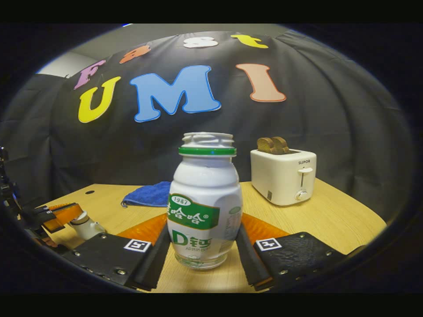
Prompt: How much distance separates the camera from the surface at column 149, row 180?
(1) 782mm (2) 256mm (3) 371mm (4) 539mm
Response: 4

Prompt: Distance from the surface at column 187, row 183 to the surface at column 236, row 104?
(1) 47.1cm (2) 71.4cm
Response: 1

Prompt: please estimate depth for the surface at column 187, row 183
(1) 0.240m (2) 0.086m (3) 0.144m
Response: 2

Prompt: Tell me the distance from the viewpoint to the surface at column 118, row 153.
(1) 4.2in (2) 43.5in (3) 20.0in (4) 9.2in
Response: 3

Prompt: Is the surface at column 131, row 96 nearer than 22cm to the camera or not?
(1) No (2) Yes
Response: 1

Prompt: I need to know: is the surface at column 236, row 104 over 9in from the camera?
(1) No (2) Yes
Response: 2

